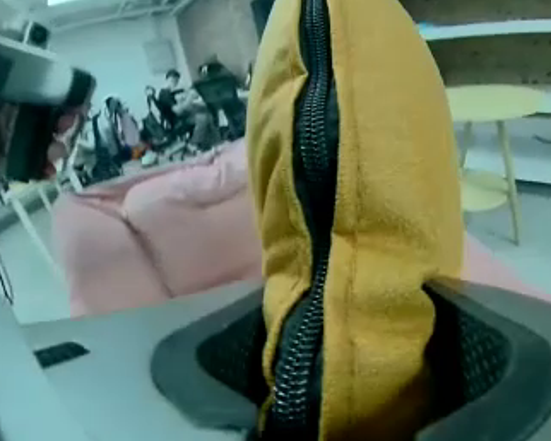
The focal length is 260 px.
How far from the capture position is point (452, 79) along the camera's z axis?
4.946 ft

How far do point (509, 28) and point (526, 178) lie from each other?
2.866 ft

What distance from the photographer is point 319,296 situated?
0.09 m

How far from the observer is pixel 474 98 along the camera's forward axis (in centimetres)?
78.1

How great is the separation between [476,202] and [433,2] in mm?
1649

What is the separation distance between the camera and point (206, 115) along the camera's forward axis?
3804 millimetres

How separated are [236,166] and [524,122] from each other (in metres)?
2.17

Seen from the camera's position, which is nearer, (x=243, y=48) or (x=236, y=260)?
(x=236, y=260)

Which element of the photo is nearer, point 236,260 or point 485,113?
point 236,260

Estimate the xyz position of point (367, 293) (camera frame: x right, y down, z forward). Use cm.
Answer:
(2.8, 2.4, 8.0)

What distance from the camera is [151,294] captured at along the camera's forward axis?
1.506 feet

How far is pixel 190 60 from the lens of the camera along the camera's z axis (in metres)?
4.88

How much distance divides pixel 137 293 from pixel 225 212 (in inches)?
7.98

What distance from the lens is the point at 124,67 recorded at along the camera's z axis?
4.58 m

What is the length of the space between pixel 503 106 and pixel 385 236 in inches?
39.51

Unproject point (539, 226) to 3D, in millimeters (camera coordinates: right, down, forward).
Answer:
(1373, 125, 948)

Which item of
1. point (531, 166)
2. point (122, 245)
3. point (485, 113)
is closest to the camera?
point (122, 245)

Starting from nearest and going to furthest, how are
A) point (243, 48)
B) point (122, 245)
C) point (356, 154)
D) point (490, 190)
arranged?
point (356, 154), point (122, 245), point (490, 190), point (243, 48)

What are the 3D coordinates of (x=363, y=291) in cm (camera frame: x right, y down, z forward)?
(2.7, 2.3, 8.0)

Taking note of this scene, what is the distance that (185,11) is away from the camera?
413.3cm

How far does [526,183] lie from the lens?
1193 mm

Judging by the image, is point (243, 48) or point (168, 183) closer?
point (168, 183)

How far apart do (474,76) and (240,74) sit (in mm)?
3429
